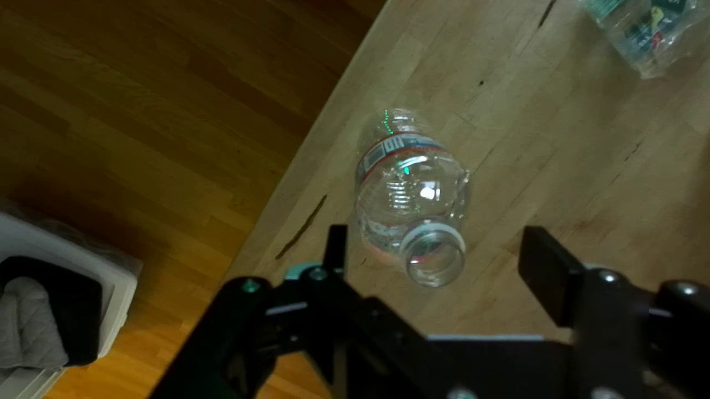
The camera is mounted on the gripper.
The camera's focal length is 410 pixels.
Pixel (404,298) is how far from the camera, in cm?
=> 40.5 cm
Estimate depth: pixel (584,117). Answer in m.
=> 0.334 m
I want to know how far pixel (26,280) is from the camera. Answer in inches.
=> 47.7 in
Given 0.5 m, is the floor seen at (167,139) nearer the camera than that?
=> no
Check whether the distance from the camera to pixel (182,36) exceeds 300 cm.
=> no
